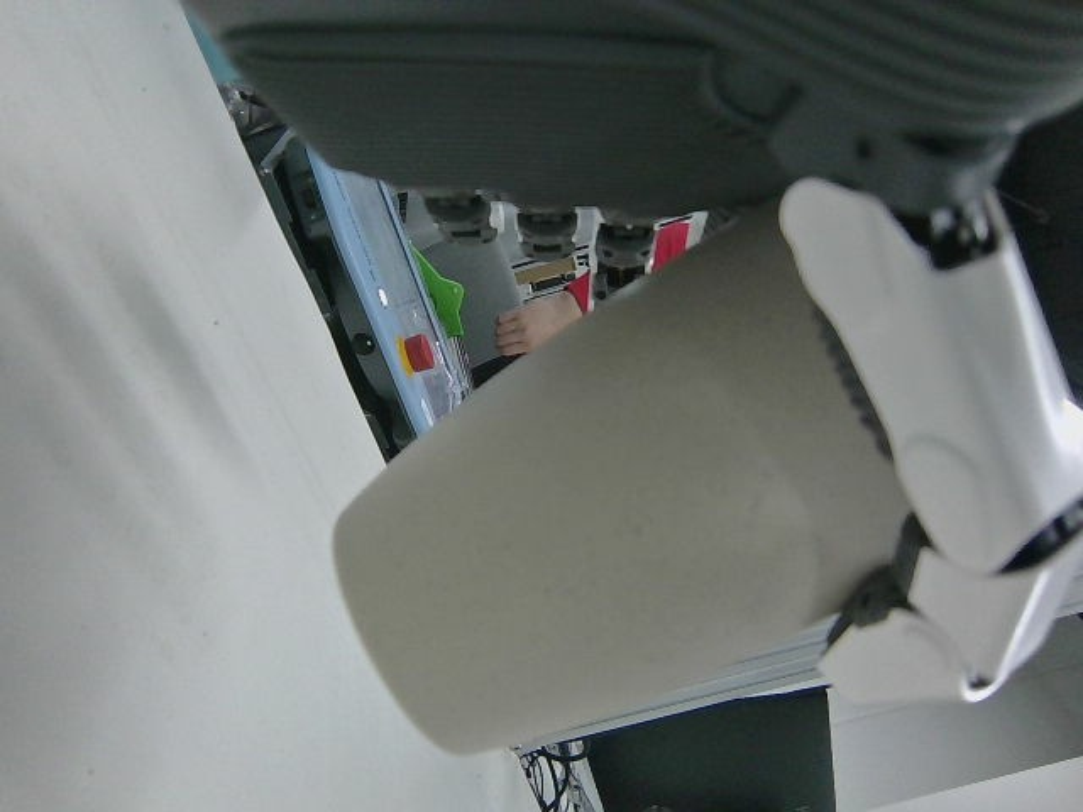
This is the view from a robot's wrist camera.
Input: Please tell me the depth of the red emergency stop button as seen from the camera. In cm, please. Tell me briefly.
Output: Close to 59.2 cm.
